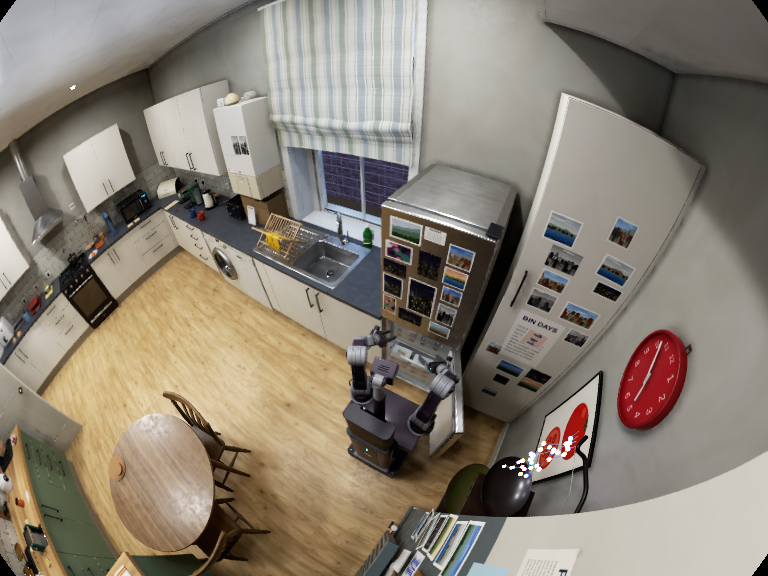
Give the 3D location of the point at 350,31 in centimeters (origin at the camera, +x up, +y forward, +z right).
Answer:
(146.1, 112.5, -19.1)

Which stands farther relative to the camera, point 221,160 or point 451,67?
point 221,160

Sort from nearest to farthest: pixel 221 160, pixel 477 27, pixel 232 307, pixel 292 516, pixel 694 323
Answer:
pixel 694 323, pixel 477 27, pixel 292 516, pixel 221 160, pixel 232 307

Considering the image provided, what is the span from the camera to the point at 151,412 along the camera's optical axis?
2000 millimetres

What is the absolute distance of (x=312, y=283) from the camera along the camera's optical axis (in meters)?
2.01

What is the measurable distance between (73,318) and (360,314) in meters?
4.22

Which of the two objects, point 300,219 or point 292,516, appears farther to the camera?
point 300,219

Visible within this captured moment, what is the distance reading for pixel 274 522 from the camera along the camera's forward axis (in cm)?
151.6

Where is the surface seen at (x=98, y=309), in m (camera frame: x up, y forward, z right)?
(-0.313, 2.578, -4.154)

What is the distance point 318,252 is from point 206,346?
1.68 metres

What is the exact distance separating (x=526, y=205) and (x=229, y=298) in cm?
325.0

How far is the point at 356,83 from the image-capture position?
1361mm

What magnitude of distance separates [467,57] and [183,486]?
2.85 metres

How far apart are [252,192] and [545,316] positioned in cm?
240.0

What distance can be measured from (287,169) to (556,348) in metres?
2.41

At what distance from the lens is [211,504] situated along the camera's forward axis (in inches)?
40.78

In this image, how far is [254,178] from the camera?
207.1 cm

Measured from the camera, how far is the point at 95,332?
2.58 m

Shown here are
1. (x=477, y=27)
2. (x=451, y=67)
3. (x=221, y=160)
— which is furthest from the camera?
(x=221, y=160)

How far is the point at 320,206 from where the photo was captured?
2.67 metres

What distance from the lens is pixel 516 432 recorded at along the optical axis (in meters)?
1.69

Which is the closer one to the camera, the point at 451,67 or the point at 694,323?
the point at 694,323

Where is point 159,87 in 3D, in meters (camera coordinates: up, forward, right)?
(2.838, 2.339, -3.178)
